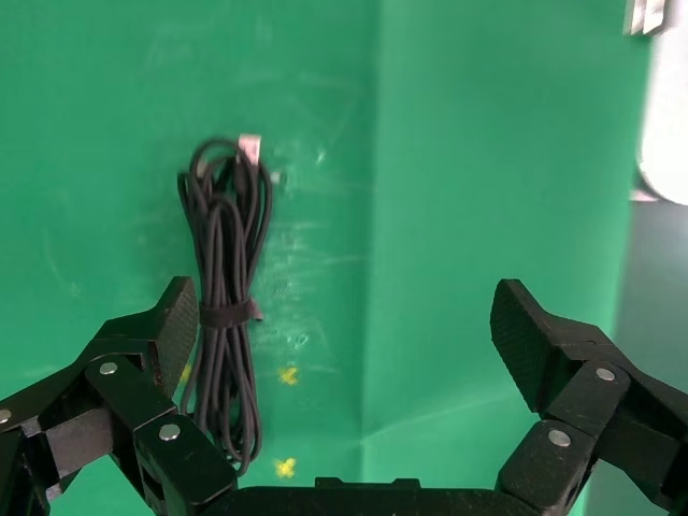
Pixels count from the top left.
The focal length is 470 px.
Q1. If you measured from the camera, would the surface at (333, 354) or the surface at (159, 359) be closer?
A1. Looks like the surface at (159, 359).

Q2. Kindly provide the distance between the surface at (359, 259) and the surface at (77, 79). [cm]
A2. The distance is about 18.8 cm.

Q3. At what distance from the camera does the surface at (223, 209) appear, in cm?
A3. 25.5 cm.

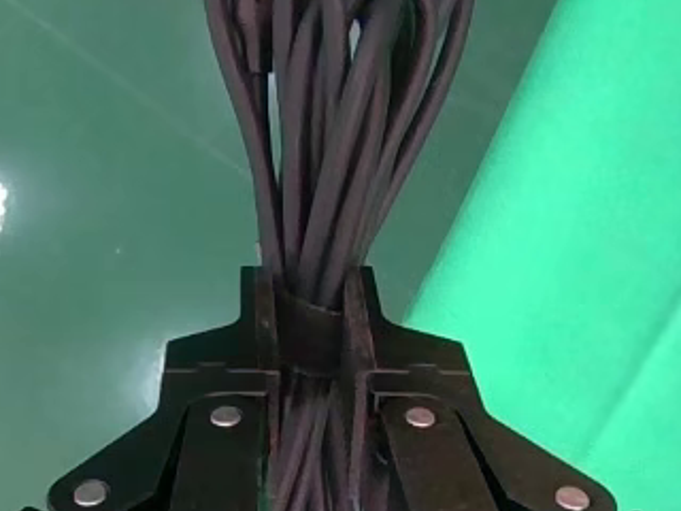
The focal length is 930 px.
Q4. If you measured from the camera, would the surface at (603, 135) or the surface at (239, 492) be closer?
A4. Looks like the surface at (239, 492).

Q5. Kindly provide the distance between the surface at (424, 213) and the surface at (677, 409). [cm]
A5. The distance is about 15.9 cm.

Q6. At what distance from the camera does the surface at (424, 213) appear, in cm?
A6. 50.6 cm.

